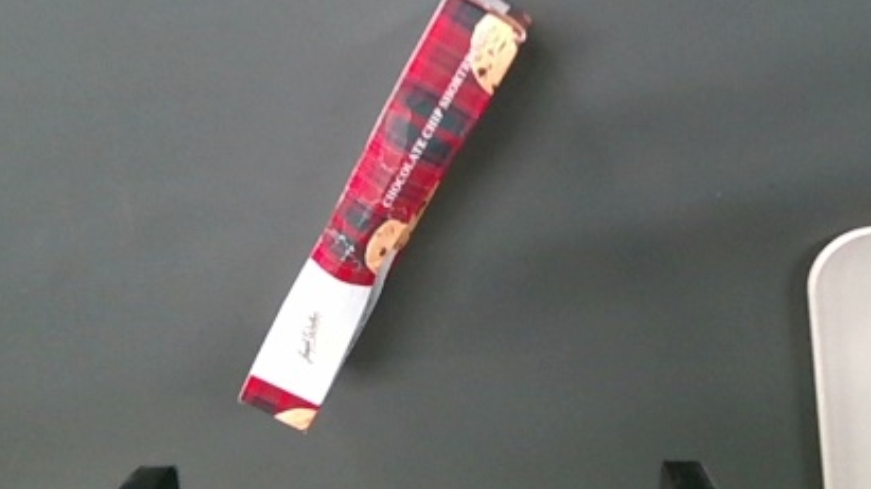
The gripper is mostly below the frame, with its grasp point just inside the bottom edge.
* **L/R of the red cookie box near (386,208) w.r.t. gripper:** left
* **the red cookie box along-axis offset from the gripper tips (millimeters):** 223
